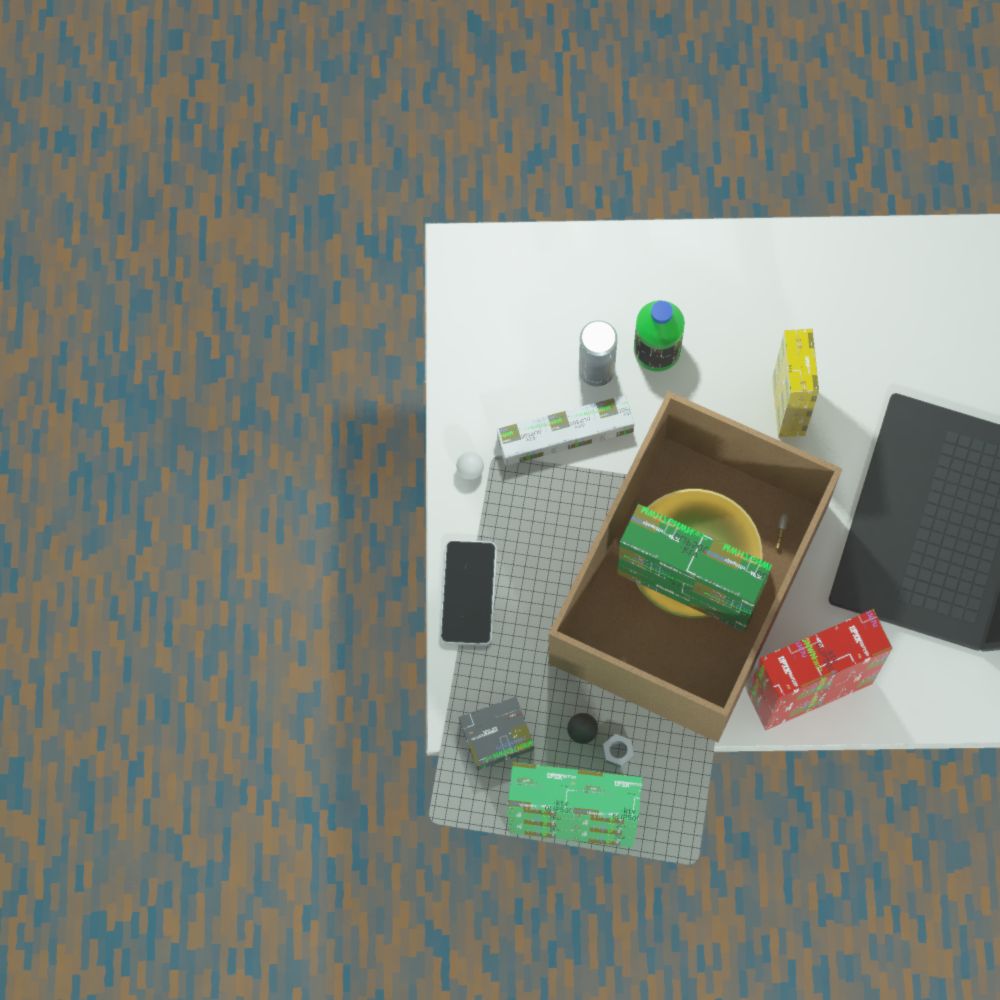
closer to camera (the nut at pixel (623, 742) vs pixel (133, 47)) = nut at pixel (623, 742)
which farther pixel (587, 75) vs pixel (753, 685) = pixel (587, 75)
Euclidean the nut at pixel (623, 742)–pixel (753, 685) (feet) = 0.6
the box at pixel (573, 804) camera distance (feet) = 10.4
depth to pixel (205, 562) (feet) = 13.8
